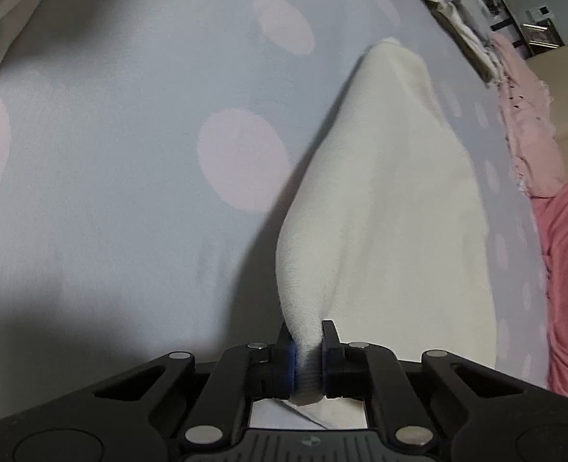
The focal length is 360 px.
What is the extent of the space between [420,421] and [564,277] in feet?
3.166

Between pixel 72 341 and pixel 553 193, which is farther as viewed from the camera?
pixel 553 193

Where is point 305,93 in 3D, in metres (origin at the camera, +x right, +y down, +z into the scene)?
(0.016, -0.111, 0.279)

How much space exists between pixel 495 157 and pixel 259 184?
1.939ft

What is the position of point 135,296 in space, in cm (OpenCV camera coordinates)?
(-7.3, 3.1, 16.5)

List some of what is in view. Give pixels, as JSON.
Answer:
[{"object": "cream knit garment", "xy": [384, 193]}]

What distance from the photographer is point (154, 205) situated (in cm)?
18.2

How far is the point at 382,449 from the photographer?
0.187ft

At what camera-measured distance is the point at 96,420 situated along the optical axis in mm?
61

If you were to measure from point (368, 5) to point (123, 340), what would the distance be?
0.473 meters

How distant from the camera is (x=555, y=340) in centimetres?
69.8

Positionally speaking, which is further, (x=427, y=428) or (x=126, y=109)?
(x=126, y=109)

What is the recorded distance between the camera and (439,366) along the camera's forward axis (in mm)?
86

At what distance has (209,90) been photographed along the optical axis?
219mm

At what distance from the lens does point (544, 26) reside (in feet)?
3.583

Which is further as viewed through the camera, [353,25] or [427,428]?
[353,25]

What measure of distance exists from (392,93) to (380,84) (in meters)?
0.015

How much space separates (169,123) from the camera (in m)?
0.196
